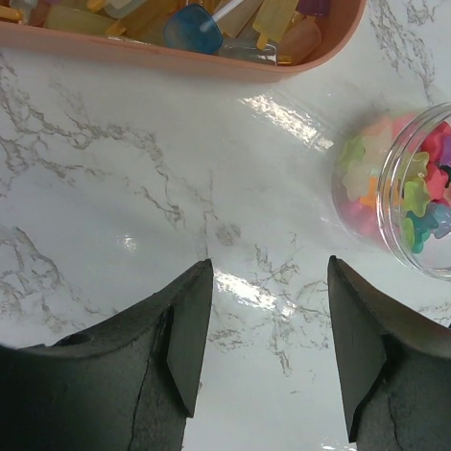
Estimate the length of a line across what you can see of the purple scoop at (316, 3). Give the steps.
Real size ≈ 1.6 cm
Edges: (298, 3), (329, 3)
Size in pixels = 329 - 298 = 31 px
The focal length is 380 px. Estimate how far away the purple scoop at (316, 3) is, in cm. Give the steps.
Distance = focal length · real size / size in pixels = 380 · 1.6 / 31 = 19.6 cm
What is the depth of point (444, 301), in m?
0.254
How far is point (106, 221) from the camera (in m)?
0.188
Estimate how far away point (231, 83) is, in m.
0.191
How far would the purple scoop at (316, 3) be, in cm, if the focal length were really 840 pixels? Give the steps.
Distance = focal length · real size / size in pixels = 840 · 1.6 / 31 = 43.4 cm
